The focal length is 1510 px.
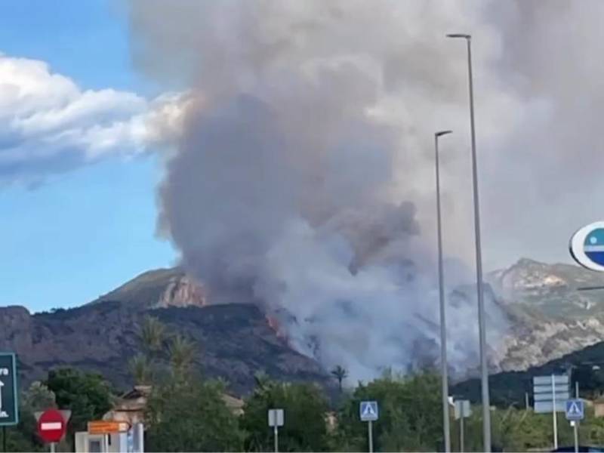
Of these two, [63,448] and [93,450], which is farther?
[63,448]

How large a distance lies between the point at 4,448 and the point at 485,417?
630 inches

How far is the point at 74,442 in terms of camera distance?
78.7 metres

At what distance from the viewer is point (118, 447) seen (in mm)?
53812

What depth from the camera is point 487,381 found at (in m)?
38.6

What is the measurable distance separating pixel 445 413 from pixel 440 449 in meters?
28.1

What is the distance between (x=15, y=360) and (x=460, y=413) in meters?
20.1

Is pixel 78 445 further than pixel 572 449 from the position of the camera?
Yes

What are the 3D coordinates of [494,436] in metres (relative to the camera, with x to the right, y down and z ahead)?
(10.13, 11.04, 79.19)

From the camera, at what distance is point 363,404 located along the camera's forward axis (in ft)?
167

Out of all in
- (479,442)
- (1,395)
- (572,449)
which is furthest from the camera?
(479,442)

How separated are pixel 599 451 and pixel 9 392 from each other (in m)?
23.6

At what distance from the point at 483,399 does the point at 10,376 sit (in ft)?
41.9

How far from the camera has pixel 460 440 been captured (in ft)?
219

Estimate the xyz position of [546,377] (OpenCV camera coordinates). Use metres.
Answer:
(8.06, 4.95, 49.59)

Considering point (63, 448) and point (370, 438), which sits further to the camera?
point (63, 448)

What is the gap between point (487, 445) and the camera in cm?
3741

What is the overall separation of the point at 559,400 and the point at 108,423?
1605cm

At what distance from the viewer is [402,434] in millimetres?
79500

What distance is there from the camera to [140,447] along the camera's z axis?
2156 inches

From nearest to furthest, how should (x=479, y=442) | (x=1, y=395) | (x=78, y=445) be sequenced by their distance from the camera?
1. (x=1, y=395)
2. (x=78, y=445)
3. (x=479, y=442)

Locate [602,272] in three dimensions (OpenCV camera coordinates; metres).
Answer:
(2.76, 0.42, 13.85)

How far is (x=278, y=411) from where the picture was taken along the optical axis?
5188cm
